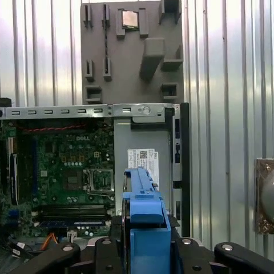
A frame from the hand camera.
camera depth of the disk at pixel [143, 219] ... 5 in
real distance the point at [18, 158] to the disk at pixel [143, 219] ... 13 in
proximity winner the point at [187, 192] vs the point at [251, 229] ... The point at [187, 192]
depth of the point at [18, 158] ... 15 in
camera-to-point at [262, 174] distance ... 19 in
